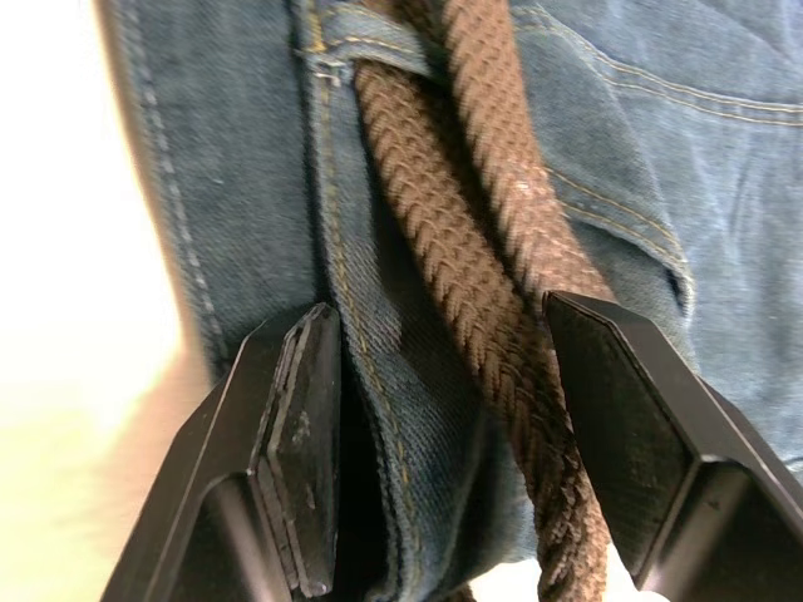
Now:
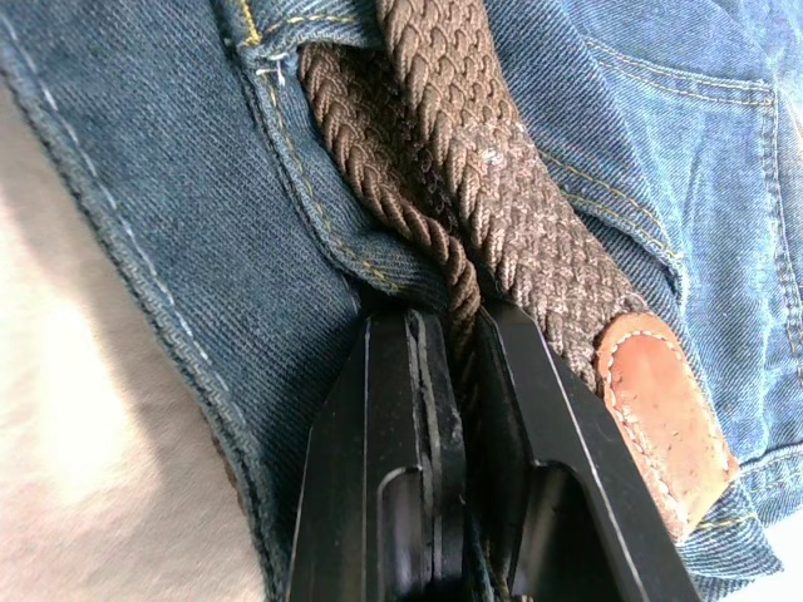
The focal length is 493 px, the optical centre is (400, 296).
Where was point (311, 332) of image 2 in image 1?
moved
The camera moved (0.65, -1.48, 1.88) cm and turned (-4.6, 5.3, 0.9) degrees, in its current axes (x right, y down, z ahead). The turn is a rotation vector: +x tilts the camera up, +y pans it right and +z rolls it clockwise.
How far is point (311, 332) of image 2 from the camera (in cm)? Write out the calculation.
Match in image 1: it moved, so can't triangulate
Depth ≈ 8.3 cm
